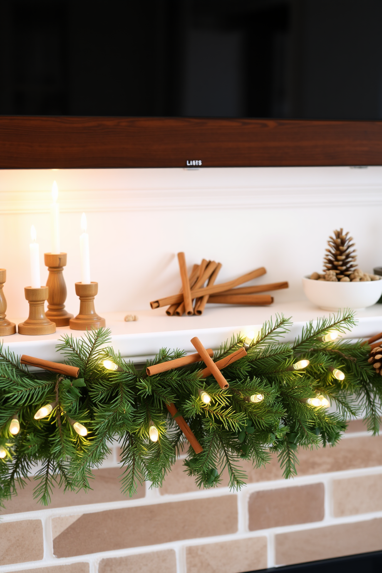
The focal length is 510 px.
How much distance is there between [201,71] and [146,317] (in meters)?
0.50

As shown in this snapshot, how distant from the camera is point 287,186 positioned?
115 cm

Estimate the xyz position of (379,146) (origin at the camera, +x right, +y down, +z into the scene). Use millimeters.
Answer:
(415, -307, 1128)

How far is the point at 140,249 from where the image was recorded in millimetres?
1094

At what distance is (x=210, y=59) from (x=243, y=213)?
32cm

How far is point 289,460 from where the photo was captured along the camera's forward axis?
89 cm

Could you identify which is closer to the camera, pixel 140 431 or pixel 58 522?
pixel 140 431

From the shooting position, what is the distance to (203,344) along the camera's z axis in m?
0.90

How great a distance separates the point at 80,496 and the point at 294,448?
0.49 metres

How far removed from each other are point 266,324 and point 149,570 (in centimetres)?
66

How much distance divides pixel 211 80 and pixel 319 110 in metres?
0.24

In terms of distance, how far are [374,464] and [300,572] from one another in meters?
0.31

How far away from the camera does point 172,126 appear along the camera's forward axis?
1004 millimetres

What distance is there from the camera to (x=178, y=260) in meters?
1.09

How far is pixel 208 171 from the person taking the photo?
110cm

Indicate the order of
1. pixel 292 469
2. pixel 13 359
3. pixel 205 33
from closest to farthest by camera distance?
1. pixel 13 359
2. pixel 205 33
3. pixel 292 469

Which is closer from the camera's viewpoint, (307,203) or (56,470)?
(56,470)

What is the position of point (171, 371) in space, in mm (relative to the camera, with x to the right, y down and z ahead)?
(-33, 143, 868)

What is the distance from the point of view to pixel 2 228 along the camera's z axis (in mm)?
1008

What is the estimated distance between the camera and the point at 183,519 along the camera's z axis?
1.16m

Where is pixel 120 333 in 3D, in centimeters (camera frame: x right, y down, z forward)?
(-12, 8, 89)

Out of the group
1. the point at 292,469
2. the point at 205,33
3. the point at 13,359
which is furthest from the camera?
the point at 292,469

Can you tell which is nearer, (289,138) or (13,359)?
(13,359)
